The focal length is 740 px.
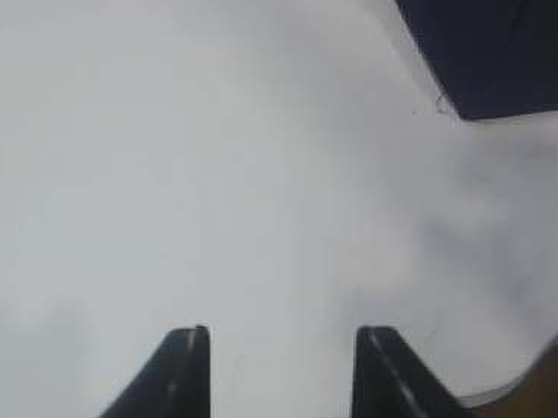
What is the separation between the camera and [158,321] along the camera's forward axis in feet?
1.254

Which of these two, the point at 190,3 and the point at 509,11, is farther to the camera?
the point at 190,3

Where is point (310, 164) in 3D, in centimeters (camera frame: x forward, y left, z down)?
(44.5, -1.9, -2.7)

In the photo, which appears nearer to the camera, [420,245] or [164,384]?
[164,384]

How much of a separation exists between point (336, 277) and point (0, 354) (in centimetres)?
17.5

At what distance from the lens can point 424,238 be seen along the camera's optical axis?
1.359 ft

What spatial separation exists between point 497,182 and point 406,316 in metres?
0.108

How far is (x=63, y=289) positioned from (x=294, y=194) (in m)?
0.138

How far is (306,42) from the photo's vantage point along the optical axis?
1.673ft

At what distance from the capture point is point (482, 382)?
36.6 cm

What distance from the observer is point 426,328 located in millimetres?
382

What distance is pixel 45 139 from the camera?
45.5cm

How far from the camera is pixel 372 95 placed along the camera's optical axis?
0.480m

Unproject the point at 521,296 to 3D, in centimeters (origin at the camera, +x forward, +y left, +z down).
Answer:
(39.3, -12.7, 4.6)

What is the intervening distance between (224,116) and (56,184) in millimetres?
111

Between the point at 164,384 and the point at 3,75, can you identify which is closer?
the point at 164,384

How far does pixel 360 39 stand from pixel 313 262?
18.6 centimetres

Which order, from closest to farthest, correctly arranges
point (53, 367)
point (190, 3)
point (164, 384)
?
1. point (164, 384)
2. point (53, 367)
3. point (190, 3)

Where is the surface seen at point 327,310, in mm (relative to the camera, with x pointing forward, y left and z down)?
(387, -25, 53)

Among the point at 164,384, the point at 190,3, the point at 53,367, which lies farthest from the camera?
the point at 190,3

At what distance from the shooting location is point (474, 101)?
444 millimetres

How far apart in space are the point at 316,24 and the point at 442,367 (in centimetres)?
26.3

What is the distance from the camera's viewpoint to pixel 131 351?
37.3cm
